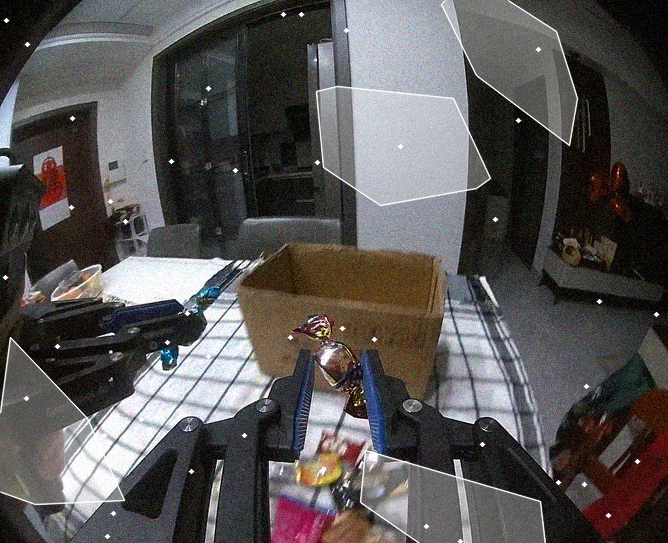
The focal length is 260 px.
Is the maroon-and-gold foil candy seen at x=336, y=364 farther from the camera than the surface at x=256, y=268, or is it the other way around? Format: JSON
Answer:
{"estimate": "surface at x=256, y=268"}
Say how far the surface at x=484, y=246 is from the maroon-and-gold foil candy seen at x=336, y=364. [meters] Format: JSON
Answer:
{"estimate_m": 3.24}
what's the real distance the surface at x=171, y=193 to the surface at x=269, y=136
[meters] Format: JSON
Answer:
{"estimate_m": 2.22}
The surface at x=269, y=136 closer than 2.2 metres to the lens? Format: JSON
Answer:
{"estimate": false}
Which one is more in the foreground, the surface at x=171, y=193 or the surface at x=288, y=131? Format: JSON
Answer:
{"estimate": "surface at x=171, y=193"}
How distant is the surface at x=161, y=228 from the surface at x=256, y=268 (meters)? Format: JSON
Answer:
{"estimate_m": 0.88}
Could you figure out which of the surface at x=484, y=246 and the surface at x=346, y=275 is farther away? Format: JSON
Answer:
{"estimate": "surface at x=484, y=246"}
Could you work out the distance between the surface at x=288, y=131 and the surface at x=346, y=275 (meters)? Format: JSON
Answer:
{"estimate_m": 3.70}
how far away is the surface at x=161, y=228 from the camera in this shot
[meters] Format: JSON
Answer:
{"estimate_m": 0.88}
